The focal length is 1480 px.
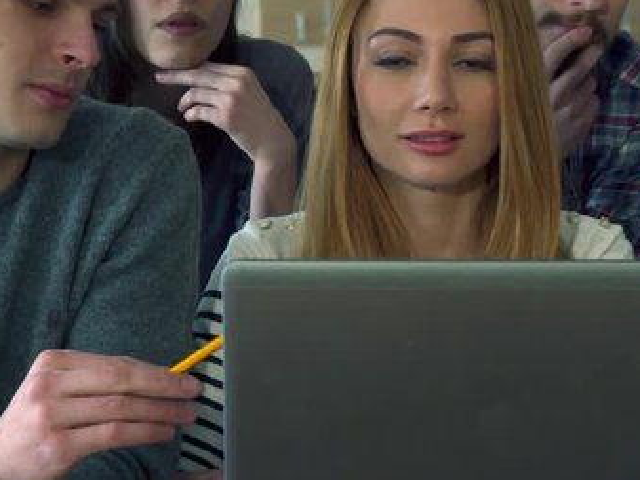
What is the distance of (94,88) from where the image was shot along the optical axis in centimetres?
210

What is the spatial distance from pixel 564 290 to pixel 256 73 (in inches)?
56.4

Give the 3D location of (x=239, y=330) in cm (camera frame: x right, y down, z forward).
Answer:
(-5, 6, 91)

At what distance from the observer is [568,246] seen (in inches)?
62.8

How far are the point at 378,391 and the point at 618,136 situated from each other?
1.32m

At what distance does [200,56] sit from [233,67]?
6 centimetres

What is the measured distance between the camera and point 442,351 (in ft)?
2.96

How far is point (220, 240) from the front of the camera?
2.18m

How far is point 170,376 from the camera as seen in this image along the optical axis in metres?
1.11

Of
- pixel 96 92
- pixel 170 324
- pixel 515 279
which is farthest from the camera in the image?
pixel 96 92

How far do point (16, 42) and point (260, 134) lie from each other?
62cm

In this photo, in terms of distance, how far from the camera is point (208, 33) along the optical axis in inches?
83.4

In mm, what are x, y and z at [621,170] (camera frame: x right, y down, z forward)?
(438, -101, 2127)

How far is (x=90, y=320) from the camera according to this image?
1.43m

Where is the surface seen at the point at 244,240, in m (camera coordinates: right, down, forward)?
(-0.08, 0.00, 1.57)

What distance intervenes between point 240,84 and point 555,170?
2.08ft

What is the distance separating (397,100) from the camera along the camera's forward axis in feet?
5.08

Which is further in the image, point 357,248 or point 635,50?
point 635,50

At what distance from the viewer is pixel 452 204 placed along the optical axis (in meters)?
1.61

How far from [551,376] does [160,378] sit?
330 mm

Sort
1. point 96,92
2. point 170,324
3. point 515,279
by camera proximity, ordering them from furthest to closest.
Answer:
1. point 96,92
2. point 170,324
3. point 515,279

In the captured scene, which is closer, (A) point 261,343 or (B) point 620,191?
(A) point 261,343

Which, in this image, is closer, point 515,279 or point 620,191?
point 515,279
